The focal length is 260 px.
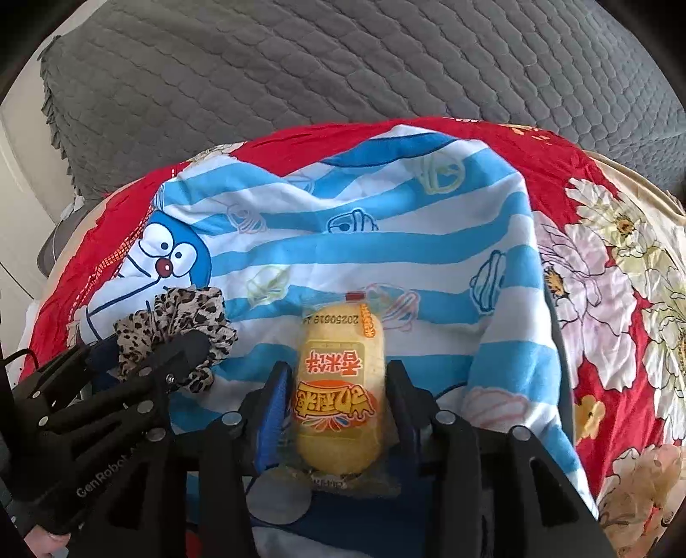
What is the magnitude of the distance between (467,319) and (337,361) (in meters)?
0.073

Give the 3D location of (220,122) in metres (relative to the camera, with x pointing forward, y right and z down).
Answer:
(0.352, -0.215, -0.314)

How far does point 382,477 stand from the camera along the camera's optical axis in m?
0.085

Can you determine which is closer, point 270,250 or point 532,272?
point 532,272

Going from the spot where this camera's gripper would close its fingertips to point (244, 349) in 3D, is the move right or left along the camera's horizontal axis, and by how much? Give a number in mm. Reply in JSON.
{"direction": "left", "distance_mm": 56}

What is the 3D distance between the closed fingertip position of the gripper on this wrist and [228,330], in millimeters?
68

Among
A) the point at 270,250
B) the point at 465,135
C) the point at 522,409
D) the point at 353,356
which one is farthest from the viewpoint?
the point at 465,135

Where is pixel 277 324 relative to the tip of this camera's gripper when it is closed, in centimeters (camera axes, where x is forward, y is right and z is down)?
(2.0, -3.8, -2.2)

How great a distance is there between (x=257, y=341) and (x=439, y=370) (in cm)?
9.9

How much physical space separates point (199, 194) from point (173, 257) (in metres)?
0.067

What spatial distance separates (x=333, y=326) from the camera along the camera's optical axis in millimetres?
116

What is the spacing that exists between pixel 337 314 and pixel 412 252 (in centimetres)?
7.3

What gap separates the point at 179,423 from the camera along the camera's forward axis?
125 millimetres

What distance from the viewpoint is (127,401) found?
72mm

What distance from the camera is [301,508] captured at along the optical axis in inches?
3.57

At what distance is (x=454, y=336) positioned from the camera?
12.8 cm

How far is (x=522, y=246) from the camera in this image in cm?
9.8

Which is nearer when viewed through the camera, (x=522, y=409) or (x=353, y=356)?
(x=522, y=409)

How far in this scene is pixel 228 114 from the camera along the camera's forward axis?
343 mm

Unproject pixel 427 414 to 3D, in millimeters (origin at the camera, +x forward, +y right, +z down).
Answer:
(77, 28, 37)

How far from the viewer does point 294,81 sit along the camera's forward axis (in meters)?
0.309

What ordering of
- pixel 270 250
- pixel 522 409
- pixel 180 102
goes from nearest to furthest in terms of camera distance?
pixel 522 409, pixel 270 250, pixel 180 102

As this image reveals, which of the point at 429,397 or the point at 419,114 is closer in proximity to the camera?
the point at 429,397

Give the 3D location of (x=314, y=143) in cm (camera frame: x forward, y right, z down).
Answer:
(27.7, -3.2, -18.9)

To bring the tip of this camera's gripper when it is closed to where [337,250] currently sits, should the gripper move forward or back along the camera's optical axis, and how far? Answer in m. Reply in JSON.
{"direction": "forward", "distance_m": 0.044}

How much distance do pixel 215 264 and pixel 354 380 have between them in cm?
15.5

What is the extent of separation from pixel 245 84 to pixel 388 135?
1.181 feet
